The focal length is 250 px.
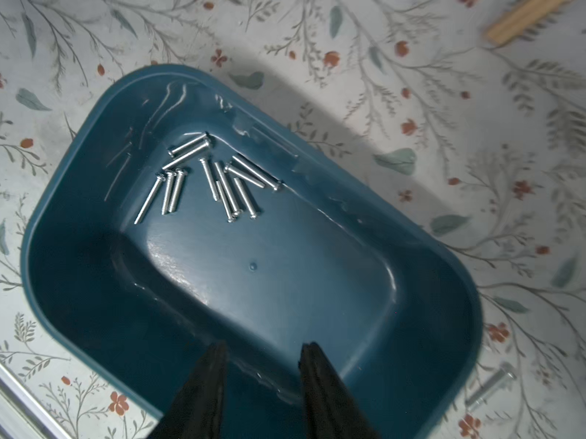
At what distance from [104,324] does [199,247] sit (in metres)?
0.077

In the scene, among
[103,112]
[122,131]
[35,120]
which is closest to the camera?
[103,112]

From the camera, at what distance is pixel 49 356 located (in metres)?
0.192

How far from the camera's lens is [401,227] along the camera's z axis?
0.462ft

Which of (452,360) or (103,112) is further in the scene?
(452,360)

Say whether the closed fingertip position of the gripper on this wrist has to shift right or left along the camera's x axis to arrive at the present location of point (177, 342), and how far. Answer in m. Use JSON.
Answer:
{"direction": "left", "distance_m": 0.079}

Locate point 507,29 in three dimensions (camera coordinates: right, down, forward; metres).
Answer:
(0.149, -0.125, 0.188)

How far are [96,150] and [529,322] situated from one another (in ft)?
1.106

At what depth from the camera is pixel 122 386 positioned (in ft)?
0.427

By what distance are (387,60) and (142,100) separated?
18.0cm

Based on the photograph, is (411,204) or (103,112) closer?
(103,112)

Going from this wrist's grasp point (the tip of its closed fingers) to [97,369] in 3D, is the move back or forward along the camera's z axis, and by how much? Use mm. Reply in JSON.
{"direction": "forward", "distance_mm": 34}

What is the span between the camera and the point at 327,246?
0.200 m

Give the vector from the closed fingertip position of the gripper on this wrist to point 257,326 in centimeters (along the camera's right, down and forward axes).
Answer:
(-2.1, 3.3, 10.7)

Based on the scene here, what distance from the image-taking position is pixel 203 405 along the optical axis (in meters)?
0.063

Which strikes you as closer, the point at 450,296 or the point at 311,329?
the point at 450,296

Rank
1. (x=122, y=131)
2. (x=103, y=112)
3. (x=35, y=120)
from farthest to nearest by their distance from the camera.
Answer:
(x=35, y=120), (x=122, y=131), (x=103, y=112)

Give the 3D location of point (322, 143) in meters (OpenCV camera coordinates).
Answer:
(0.022, -0.056, 0.199)

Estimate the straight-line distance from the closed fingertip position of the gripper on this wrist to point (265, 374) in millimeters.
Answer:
130

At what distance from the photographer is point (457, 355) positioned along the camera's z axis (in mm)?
149

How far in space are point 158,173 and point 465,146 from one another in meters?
0.242

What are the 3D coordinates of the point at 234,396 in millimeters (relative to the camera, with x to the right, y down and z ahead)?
(-43, 120, 176)

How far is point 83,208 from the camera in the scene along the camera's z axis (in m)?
0.151

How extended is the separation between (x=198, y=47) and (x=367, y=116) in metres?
0.143

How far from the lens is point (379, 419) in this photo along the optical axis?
0.534 feet

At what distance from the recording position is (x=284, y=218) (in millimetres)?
197

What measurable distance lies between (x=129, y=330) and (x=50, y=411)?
133 mm
